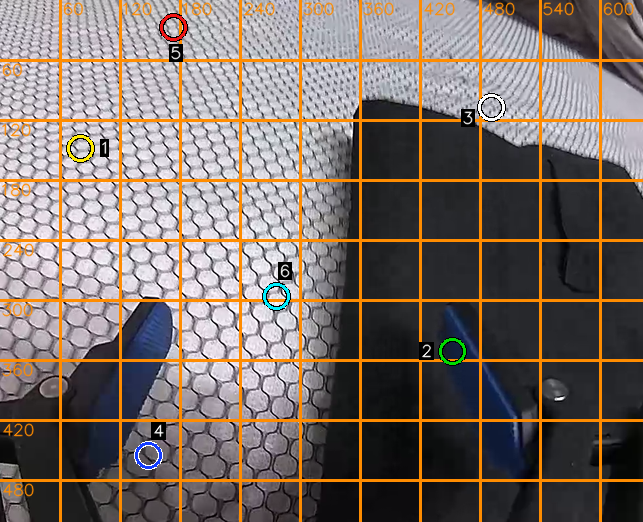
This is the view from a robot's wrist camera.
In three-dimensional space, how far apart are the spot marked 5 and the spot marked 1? ~12.6 cm
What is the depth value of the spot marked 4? ~11.1 cm
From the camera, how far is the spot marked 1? ~15.9 cm
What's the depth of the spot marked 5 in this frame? ~22.9 cm
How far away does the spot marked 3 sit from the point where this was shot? ~29.6 cm
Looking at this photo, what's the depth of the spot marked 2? ~10.8 cm
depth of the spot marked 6 ~15.5 cm
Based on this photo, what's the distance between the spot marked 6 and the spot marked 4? ~7.4 cm
